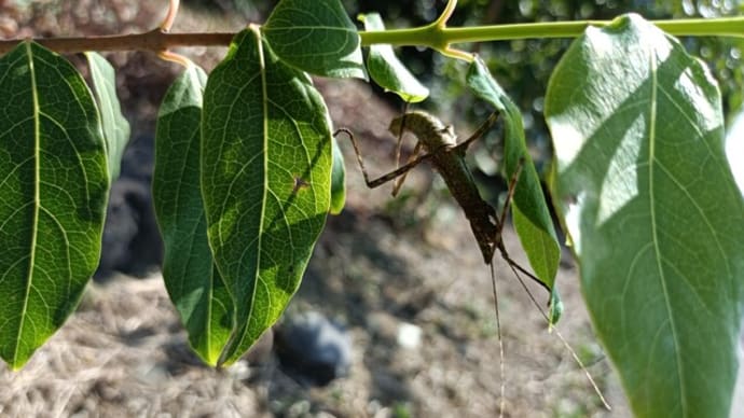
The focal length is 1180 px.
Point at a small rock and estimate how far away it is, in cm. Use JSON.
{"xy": [313, 348], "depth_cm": 92.0}
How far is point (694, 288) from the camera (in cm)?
26.1
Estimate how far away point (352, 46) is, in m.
0.31
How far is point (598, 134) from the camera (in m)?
0.26
